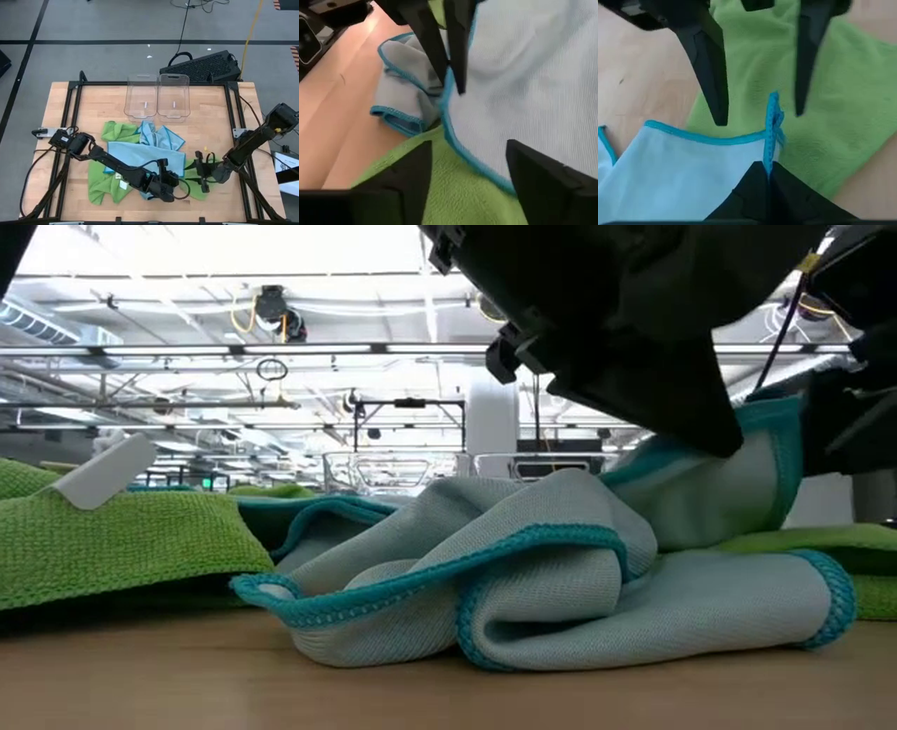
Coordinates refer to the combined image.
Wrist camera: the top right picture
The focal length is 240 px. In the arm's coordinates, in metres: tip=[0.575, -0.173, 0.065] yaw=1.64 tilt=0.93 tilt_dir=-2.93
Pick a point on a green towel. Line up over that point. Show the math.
Green towel: at (858, 86)
Going straight down, the gripper lands at: (777, 207)
Gap right in the picture ≈ 0.070 m
Gap up in the picture ≈ 0.081 m
Picture right, in the arm's axes = (cos(yaw), sin(yaw)) = (cos(1.64), sin(1.64)) = (-0.069, 0.998)
Picture up, in the arm's axes = (-sin(yaw), cos(yaw)) = (-0.998, -0.069)
Move = gap right × picture right + gap up × picture up = 0.070 × (-0.069, 0.998) + 0.081 × (-0.998, -0.069) = (-0.086, 0.064) m
New position = tip + move = (0.575, -0.173) + (-0.086, 0.064) = (0.489, -0.109) m
Distance to move = √((-0.086)² + 0.064²) = 0.107 m
Lined up before the move (within 0.02 m)? 0.107 ≥ 0.02, so no
